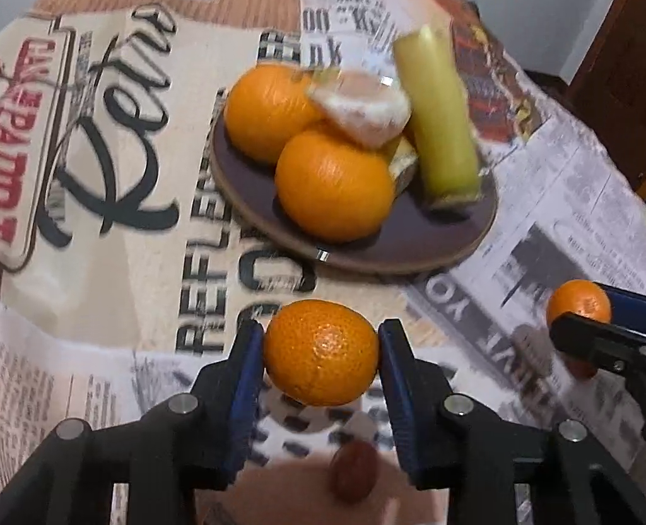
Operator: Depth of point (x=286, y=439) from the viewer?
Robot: ~15.2cm
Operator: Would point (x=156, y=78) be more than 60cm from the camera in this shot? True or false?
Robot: false
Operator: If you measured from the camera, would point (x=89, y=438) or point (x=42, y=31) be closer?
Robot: point (x=89, y=438)
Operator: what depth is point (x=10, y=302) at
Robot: ~14.1cm
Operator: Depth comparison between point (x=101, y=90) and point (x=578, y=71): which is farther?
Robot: point (x=578, y=71)
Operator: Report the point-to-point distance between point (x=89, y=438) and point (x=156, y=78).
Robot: ~28.6cm
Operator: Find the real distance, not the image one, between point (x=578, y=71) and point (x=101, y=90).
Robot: ~234.5cm
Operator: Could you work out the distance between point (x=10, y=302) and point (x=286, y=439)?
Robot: ~14.4cm
